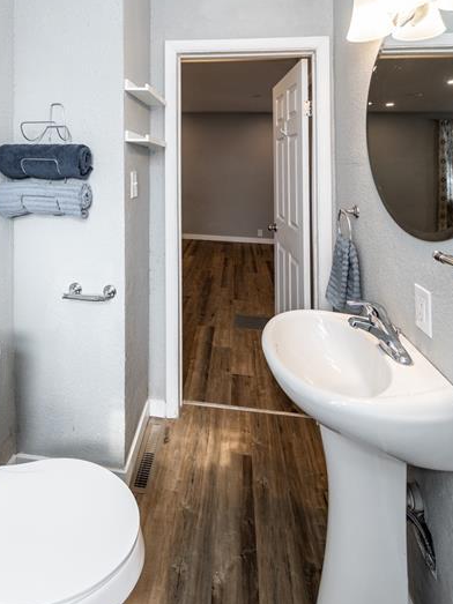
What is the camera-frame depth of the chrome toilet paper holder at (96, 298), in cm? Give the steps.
Edge pixels: (63, 293), (115, 296)
Real size across the line of sight ≈ 21.1 cm
Size in pixels = √((115 − 63)² + (296 − 293)²) = 52 px
Focal length ≈ 450 px
Distance from the camera = focal length × real size / size in pixels = 450 × 21.1 / 52 = 182.6 cm
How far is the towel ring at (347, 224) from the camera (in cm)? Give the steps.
Edge pixels: (354, 205), (350, 239)
Real size across the line of sight ≈ 15.3 cm
Size in pixels = √((354 − 350)² + (239 − 205)²) = 34 px
Distance from the camera = focal length × real size / size in pixels = 450 × 15.3 / 34 = 202.5 cm
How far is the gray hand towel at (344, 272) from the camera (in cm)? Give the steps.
Edge pixels: (351, 238), (338, 311)
Real size across the line of sight ≈ 31.3 cm
Size in pixels = √((351 − 338)² + (311 − 238)²) = 74 px
Distance from the camera = focal length × real size / size in pixels = 450 × 31.3 / 74 = 190.3 cm
